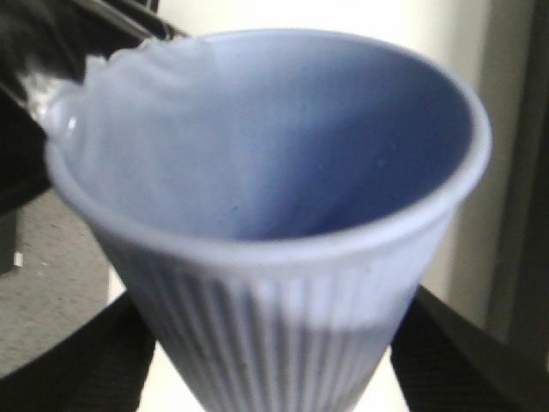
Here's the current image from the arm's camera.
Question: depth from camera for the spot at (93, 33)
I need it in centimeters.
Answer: Approx. 12.8 centimeters.

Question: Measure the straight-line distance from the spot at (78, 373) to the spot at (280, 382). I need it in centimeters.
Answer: Approx. 3.6 centimeters.

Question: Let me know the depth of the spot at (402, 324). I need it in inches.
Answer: Approx. 4.1 inches.

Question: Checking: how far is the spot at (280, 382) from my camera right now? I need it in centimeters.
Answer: Approx. 8.0 centimeters.

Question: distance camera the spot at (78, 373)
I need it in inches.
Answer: Approx. 3.0 inches.

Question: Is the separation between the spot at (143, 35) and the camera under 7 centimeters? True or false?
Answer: False.

